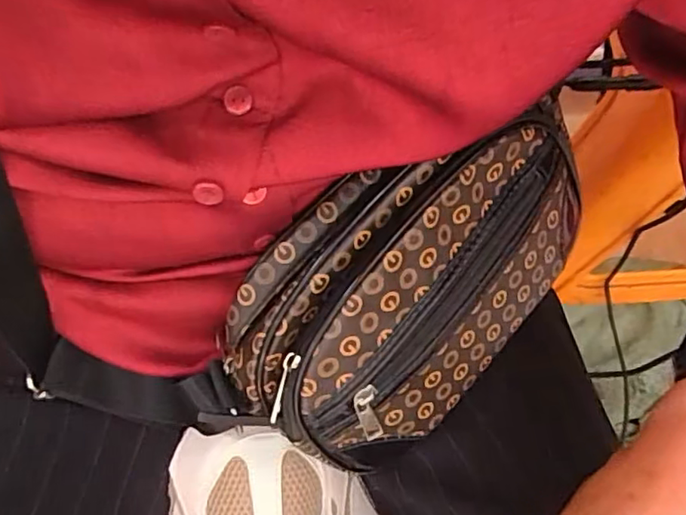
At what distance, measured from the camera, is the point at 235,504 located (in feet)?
1.099

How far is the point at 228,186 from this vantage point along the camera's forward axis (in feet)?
0.761

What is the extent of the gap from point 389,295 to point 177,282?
0.382 ft

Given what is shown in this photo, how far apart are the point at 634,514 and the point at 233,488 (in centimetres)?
21.0

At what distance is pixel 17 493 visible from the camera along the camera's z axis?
1.051ft

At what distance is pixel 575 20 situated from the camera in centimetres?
20.3

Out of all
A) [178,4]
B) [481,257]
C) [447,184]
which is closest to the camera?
[178,4]

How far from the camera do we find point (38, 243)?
0.936 feet

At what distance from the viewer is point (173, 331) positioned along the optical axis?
0.315 m

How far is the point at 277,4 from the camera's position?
0.606 feet

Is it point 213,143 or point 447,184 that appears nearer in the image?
point 213,143

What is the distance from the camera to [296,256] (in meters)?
0.279

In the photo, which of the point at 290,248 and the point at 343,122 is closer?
the point at 343,122

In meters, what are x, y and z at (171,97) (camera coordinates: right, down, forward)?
(-0.067, -0.063, 0.227)

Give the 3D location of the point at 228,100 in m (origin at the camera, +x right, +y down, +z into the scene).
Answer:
(-0.048, -0.065, 0.241)

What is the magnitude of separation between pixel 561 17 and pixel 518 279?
14.9 centimetres

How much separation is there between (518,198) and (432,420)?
0.129m

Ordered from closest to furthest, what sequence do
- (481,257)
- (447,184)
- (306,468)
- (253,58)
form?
(253,58), (447,184), (481,257), (306,468)

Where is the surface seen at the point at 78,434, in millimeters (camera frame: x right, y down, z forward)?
(-157, 105, 342)

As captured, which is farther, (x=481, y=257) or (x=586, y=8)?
(x=481, y=257)

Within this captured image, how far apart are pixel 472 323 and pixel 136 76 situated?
0.198m

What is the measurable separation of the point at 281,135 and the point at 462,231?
10.6 cm

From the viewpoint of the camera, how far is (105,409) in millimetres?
336
